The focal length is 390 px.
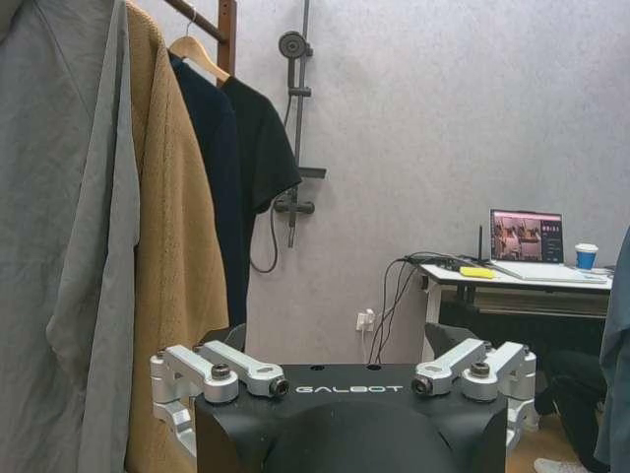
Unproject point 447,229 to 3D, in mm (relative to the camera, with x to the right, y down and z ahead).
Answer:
(641, -63, 1908)

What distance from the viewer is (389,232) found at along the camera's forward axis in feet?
6.25

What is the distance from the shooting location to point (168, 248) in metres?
0.48

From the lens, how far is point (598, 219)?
1.91 meters

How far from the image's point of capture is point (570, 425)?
1.40 m

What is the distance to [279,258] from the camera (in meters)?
1.91

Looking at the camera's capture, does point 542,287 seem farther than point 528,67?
No

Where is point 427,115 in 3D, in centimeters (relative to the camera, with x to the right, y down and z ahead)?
(52.7, -60.1, 184.3)

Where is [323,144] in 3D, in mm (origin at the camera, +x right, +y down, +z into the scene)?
(30, -465, 1852)

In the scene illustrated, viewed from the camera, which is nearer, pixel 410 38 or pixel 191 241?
pixel 191 241

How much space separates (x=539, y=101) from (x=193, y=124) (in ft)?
5.84

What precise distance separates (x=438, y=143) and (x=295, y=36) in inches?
32.00

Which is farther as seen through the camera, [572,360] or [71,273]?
[572,360]

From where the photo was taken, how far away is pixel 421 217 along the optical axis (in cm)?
189.9

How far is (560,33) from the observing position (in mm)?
1807

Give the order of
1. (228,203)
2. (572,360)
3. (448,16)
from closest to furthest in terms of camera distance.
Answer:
(228,203) → (572,360) → (448,16)

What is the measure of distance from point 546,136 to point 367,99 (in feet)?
2.91

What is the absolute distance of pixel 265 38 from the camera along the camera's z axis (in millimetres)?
1794

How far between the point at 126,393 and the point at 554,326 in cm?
158.7

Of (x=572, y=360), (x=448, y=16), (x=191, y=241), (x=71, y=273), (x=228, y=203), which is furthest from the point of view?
(x=448, y=16)

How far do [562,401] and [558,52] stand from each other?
1.55 metres

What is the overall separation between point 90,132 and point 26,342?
23.6 centimetres

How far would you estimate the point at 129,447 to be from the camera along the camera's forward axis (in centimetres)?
45.6
